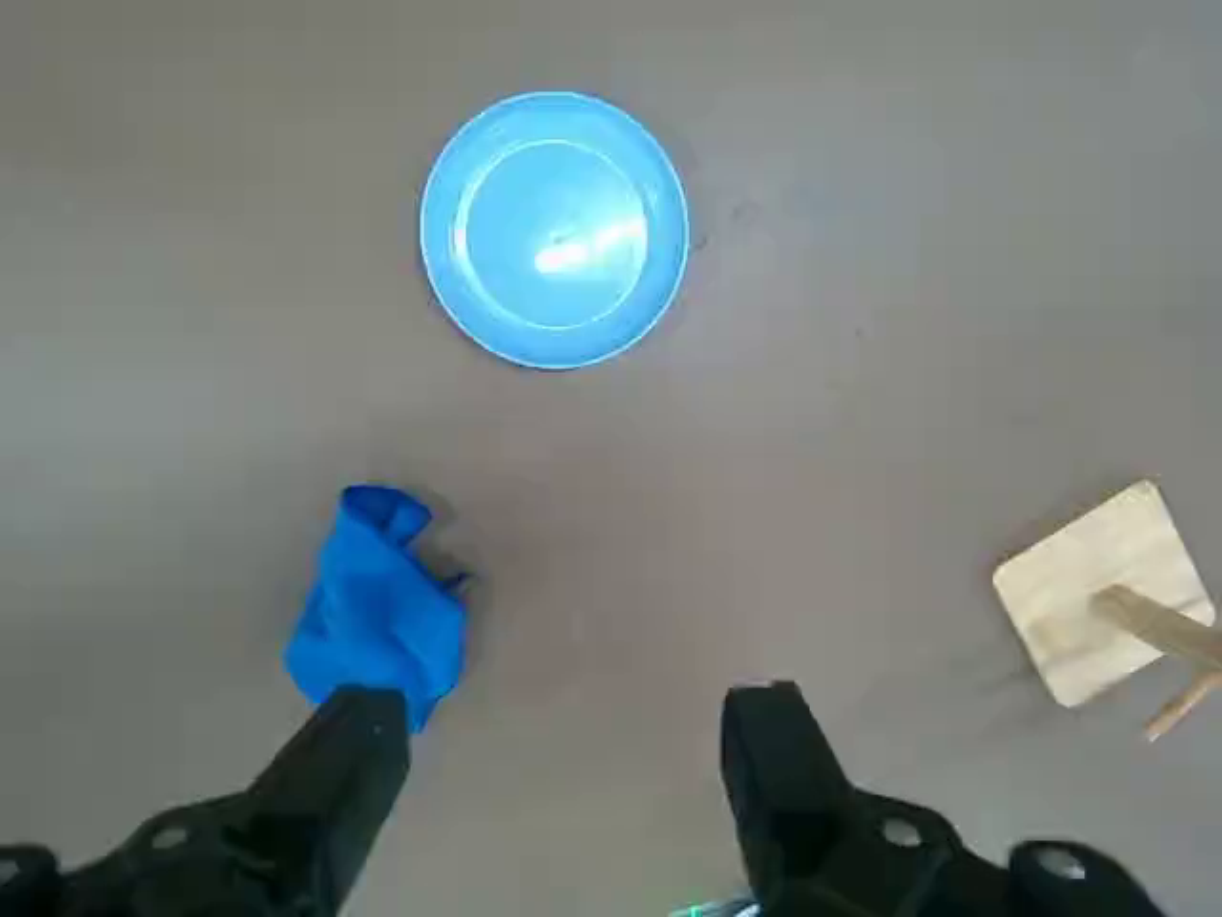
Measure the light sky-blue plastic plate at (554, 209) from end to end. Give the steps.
Physical span ≈ 19.7 cm
Edges: (554, 92), (554, 367)
Apparent span = 367 - 92 = 275 px
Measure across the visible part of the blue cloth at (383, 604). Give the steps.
Physical span ≈ 11.9 cm
Edges: (318, 582), (464, 633)
Apparent span = √((464 - 318)² + (633 - 582)²) = 155 px
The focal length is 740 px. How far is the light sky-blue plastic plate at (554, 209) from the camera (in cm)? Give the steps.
Distance from the camera = focal length × physical span / apparent span = 740 × 19.7 / 275 = 53.0 cm
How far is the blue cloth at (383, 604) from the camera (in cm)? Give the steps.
Distance from the camera = focal length × physical span / apparent span = 740 × 11.9 / 155 = 56.8 cm
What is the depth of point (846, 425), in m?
0.611
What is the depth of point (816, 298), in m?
0.589
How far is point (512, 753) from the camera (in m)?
0.651
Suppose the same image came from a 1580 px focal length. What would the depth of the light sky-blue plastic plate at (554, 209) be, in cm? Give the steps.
Distance from the camera = focal length × physical span / apparent span = 1580 × 19.7 / 275 = 113.2 cm
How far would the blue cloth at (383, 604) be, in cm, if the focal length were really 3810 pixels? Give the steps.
Distance from the camera = focal length × physical span / apparent span = 3810 × 11.9 / 155 = 292.5 cm
